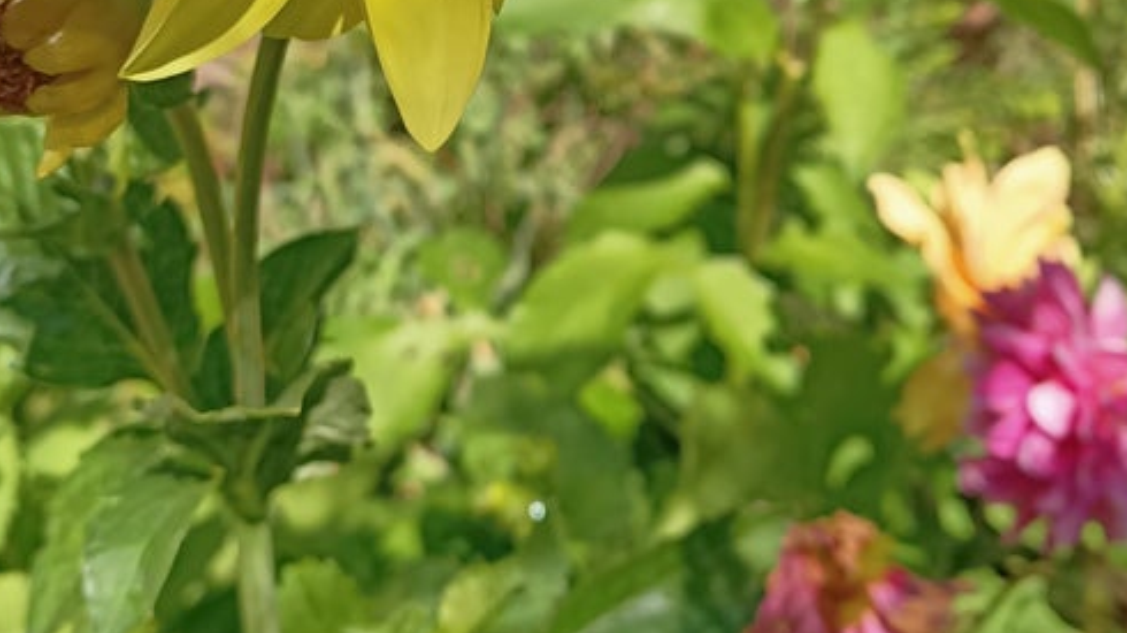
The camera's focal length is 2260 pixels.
Could you work out the distance between the surface at (x=631, y=222) and the pink dahlia flower located at (x=1063, y=408)?
Answer: 16.0 cm.
Could you work out the distance between the surface at (x=833, y=390) and the surface at (x=686, y=624)?
Answer: 8.4 cm.
what depth is the pink dahlia flower located at (x=1063, y=408) at
Answer: 37.5 cm.
Distance of the surface at (x=833, y=390) from the lens?
Answer: 45.1 cm.
